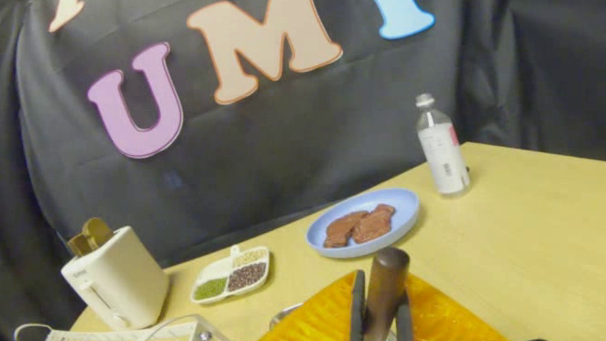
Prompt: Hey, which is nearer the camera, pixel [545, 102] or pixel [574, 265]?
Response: pixel [574, 265]

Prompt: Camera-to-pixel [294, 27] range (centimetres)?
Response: 75.7 cm

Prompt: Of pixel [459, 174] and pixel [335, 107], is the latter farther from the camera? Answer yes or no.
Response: yes

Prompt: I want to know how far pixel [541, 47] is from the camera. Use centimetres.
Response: 67.9 cm

